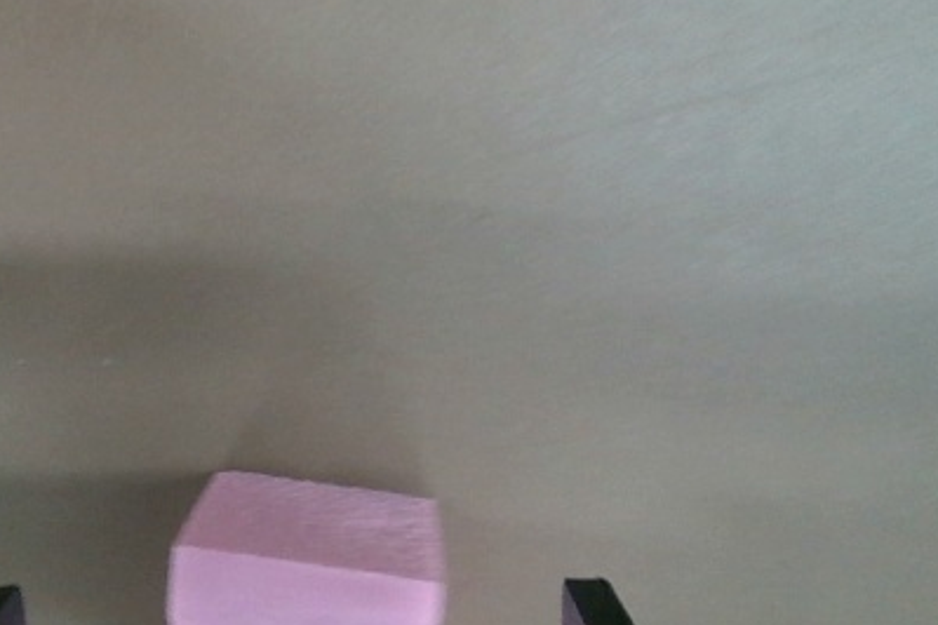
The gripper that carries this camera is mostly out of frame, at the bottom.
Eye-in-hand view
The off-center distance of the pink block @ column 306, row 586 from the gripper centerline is 0.001 meters to the right.
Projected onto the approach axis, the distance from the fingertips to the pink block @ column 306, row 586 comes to 0.024 meters.
